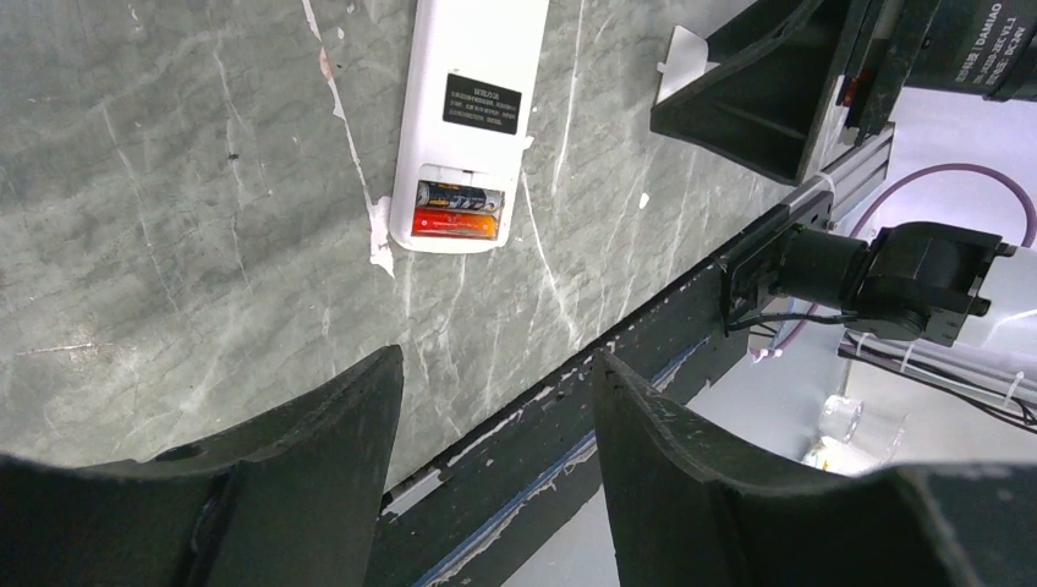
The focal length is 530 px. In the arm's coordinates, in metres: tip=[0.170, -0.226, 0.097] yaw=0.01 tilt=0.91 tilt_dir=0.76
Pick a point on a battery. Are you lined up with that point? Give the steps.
Battery: at (448, 196)
Where the gripper would land if lowered straight down: (351, 288)
Gap right in the picture ~ 0.037 m
Gap up in the picture ~ 0.035 m
Picture right, in the arm's axes = (cos(yaw), sin(yaw)) = (cos(0.01), sin(0.01)) = (1.000, 0.010)
Picture up, in the arm's axes = (-sin(yaw), cos(yaw)) = (-0.010, 1.000)
Move = gap right * picture right + gap up * picture up = 0.037 * (1.000, 0.010) + 0.035 * (-0.010, 1.000) = (0.037, 0.035) m
New position = tip + move = (0.170, -0.226) + (0.037, 0.035) = (0.207, -0.191) m
Distance to move = sqrt(0.037**2 + 0.035**2) = 0.051 m
Lined up (within 0.02 m)? 0.051 >= 0.02, so no
